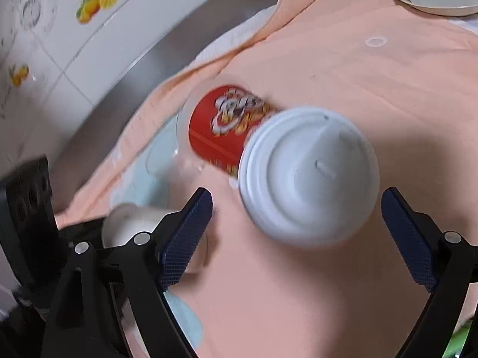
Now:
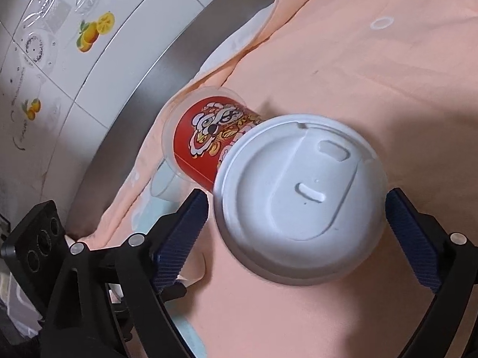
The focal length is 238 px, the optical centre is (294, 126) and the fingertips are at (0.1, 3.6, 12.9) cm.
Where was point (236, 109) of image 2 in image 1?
[256, 98]
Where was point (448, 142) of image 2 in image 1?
[426, 146]
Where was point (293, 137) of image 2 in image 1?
[318, 125]
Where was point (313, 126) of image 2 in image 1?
[332, 118]
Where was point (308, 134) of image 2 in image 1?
[330, 123]
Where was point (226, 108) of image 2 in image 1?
[248, 95]
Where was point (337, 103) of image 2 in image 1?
[334, 105]
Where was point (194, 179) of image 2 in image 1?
[204, 157]
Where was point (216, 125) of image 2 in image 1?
[241, 109]
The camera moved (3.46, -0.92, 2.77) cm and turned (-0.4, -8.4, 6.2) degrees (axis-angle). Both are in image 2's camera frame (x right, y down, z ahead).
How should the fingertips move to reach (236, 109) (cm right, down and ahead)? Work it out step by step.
Match in image 1: (256, 98)
Lens distortion: small
Corrected for the turn = (256, 98) rotated by (0.4, 8.4, -6.2) degrees = (288, 99)
Parallax in x = 288 - 236 = 52 px
Pixels from centre = 288 - 294 = -6 px
Depth = (focal length × move right - pixels from centre × move ahead) / parallax = (238 × 3.46 - (-6) × 2.77) / 52 = (823.48 - (-16.62)) / 52 = 840.1 / 52 = 16.2 cm
Right of the camera = (x - centre x) × depth / focal length = (236 - 294) × 16.2 / 238 = -3.9 cm
Down from the camera = (y - centre y) × depth / focal length = (109 - 126) × 16.2 / 238 = -1.2 cm
Offset = (right, down, depth) - fingertips = (-3.9, -1.2, 16.2) - (0.1, 3.6, 12.9) = (-4.0, -4.8, 3.3) cm
Between the fingers? no
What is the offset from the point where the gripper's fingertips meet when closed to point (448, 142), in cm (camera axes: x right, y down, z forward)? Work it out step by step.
Match in image 1: (426, 146)
Lens distortion: large, but it mostly cancels out here
Corrected for the turn = (426, 146) rotated by (0.4, 8.4, -6.2) degrees = (477, 128)
Parallax in x = 477 - 448 = 29 px
Pixels from centre = 477 - 294 = 183 px
Depth = (focal length × move right - pixels from centre × move ahead) / parallax = (238 × 3.46 - 183 × 2.77) / 29 = (823.48 - 506.91) / 29 = 316.57 / 29 = 10.9 cm
Right of the camera ≈ 8.3 cm
Down from the camera ≈ 0.9 cm
Offset = (right, down, depth) - fingertips = (8.3, 0.9, 10.9) - (0.1, 3.6, 12.9) = (8.2, -2.7, -2.0) cm
Between the fingers? no
